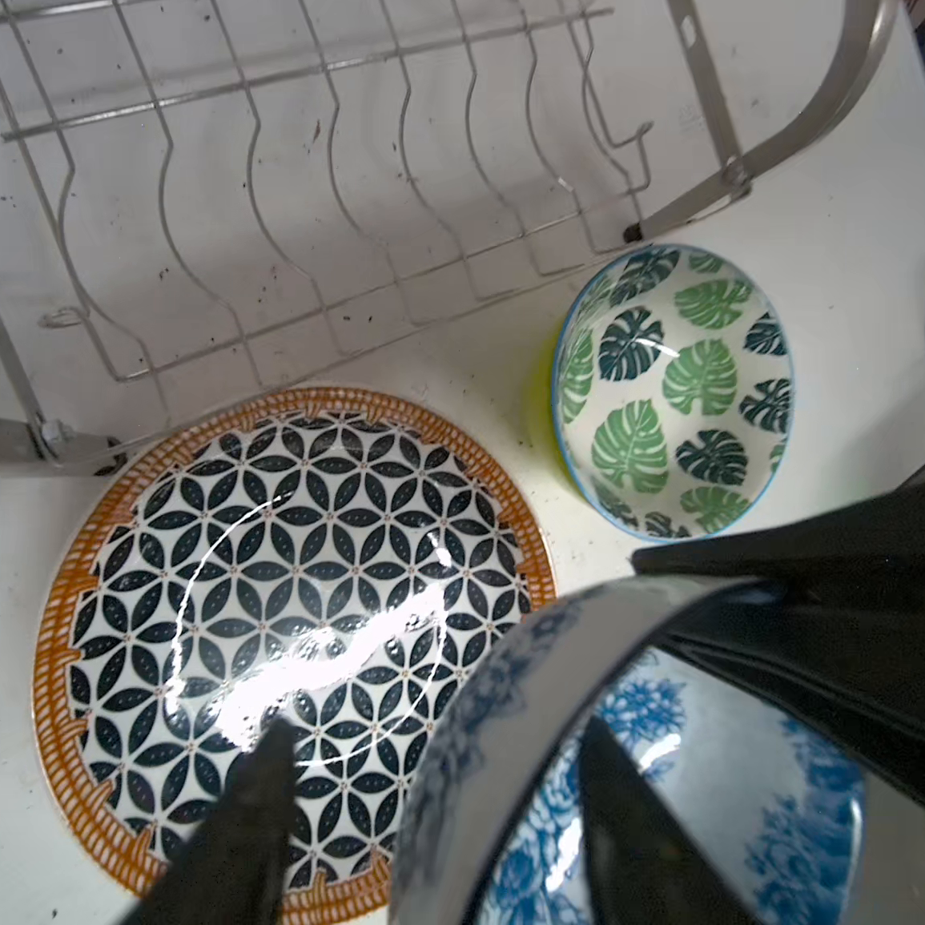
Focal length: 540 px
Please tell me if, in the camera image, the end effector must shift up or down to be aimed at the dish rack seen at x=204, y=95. up
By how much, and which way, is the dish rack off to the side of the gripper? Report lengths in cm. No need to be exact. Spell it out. left: ten centimetres
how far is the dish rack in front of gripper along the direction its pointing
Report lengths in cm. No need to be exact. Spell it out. twenty-three centimetres
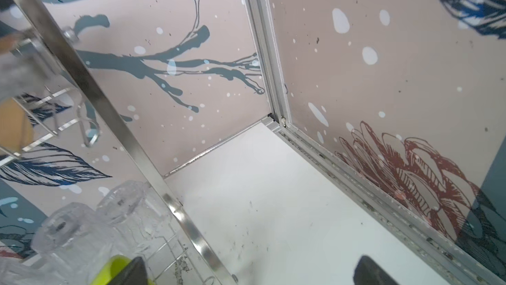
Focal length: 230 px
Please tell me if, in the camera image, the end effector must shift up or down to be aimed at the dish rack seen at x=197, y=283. down
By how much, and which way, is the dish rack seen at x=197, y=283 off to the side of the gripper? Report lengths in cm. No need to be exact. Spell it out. left: eight centimetres
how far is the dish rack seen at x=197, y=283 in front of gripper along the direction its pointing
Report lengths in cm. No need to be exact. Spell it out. fifteen centimetres
